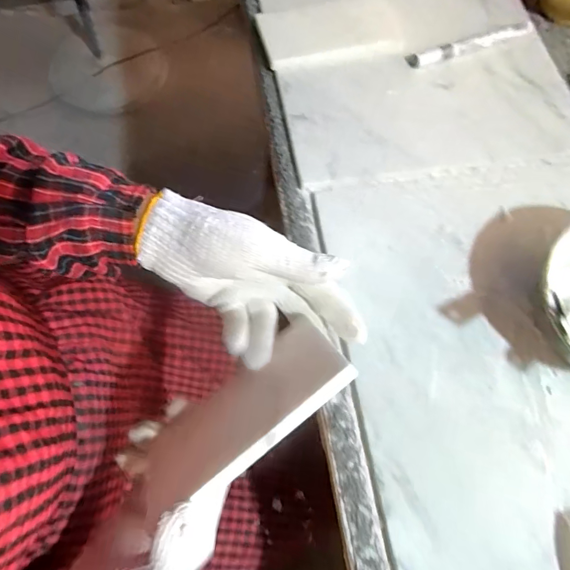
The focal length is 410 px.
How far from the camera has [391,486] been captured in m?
0.321

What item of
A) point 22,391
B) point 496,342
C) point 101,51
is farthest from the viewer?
point 101,51

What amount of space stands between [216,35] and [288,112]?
1.323m

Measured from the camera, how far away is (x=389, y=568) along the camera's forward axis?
30.6cm

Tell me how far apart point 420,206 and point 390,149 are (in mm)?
68

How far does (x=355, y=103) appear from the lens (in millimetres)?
435

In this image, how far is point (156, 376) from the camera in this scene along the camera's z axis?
42.5cm

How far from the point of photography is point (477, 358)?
0.358 metres

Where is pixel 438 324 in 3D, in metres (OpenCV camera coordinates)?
(0.129, 0.033, 0.364)

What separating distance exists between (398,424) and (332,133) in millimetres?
281

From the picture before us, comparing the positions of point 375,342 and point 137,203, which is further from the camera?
point 375,342

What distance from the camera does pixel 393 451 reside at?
327 mm

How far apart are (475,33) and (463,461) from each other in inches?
17.47

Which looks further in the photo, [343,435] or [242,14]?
[242,14]

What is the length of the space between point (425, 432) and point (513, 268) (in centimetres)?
16.8

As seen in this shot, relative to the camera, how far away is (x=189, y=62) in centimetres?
157.4

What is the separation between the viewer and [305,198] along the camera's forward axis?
0.401m

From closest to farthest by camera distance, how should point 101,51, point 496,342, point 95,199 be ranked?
point 95,199 < point 496,342 < point 101,51

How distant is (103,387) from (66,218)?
0.160 metres

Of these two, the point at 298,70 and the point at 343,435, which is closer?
the point at 343,435

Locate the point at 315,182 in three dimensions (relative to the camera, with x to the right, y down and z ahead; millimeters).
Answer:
(28, -99, 401)

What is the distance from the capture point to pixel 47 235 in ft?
0.846

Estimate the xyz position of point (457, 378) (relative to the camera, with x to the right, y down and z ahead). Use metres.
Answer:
(0.139, 0.075, 0.351)
